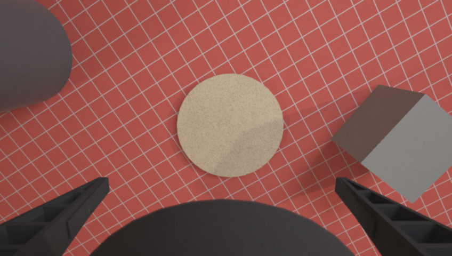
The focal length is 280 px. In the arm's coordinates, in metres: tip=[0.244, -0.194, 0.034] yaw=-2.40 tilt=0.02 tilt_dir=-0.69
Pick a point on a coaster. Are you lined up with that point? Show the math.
Coaster: at (230, 125)
Going straight down, the gripper lands at: (223, 122)
Gap right in the picture ≈ 0.006 m
Gap up in the picture ≈ -0.002 m
Picture right, in the arm's axes = (cos(yaw), sin(yaw)) = (cos(-2.40), sin(-2.40)) = (-0.737, -0.675)
Picture up, in the arm's axes = (-sin(yaw), cos(yaw)) = (0.675, -0.737)
Move = gap right · picture right + gap up · picture up = 0.006 · (-0.737, -0.675) + (-0.002) · (0.675, -0.737) = (-0.006, -0.003) m
Goal = tip + move = (0.244, -0.194) + (-0.006, -0.003) = (0.238, -0.197) m
Distance to move = √((-0.006)² + (-0.003)²) = 0.007 m
Lined up (within 0.02 m)? 0.007 < 0.02, so yes
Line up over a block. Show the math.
Block: at (400, 139)
Going straight down, the gripper lands at: (223, 122)
Gap right in the picture ≈ 0.114 m
Gap up in the picture ≈ 0.001 m
Picture right, in the arm's axes = (cos(yaw), sin(yaw)) = (cos(-2.40), sin(-2.40)) = (-0.737, -0.675)
Picture up, in the arm's axes = (-sin(yaw), cos(yaw)) = (0.675, -0.737)
Move = gap right · picture right + gap up · picture up = 0.114 · (-0.737, -0.675) + 0.001 · (0.675, -0.737) = (-0.083, -0.078) m
Goal = tip + move = (0.244, -0.194) + (-0.083, -0.078) = (0.161, -0.272) m
Distance to move = √((-0.083)² + (-0.078)²) = 0.114 m
Lined up to begin with (within 0.02 m)? 0.114 ≥ 0.02, so no
